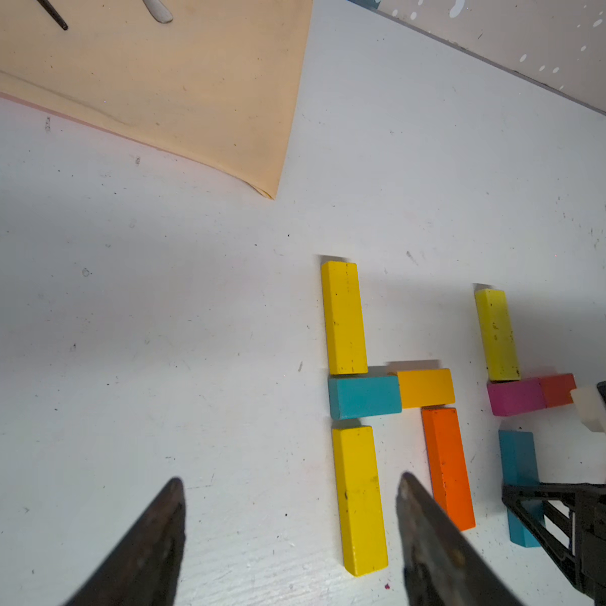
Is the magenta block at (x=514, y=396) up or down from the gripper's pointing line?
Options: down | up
down
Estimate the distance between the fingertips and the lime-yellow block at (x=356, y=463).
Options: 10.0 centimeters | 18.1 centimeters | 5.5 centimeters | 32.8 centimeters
18.1 centimeters
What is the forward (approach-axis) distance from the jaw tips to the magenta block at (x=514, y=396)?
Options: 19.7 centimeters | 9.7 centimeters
19.7 centimeters
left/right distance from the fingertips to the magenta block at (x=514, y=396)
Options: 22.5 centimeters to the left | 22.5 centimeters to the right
22.5 centimeters to the right
